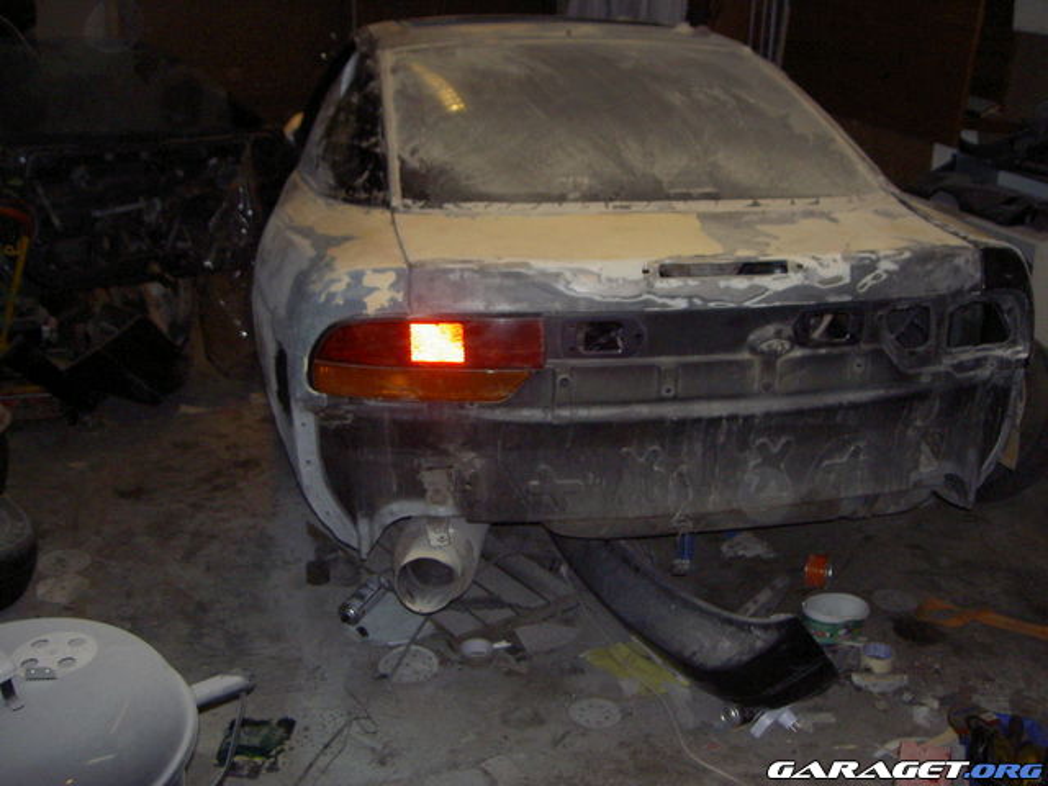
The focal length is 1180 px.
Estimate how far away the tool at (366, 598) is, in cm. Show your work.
Edges: (383, 577), (342, 622)
Real size parallel to the image plane ≈ 15.2 cm
Size in the image = √((383 − 342)² + (622 − 577)²) = 61 px
Distance = focal length × real size ÷ size in the image = 1180 × 15.2 ÷ 61 = 294.0 cm
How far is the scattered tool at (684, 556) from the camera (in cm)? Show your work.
Edges: (686, 533), (681, 575)
Real size parallel to the image plane ≈ 11.5 cm
Size in the image = √((686 − 681)² + (575 − 533)²) = 42 px
Distance = focal length × real size ÷ size in the image = 1180 × 11.5 ÷ 42 = 323.1 cm
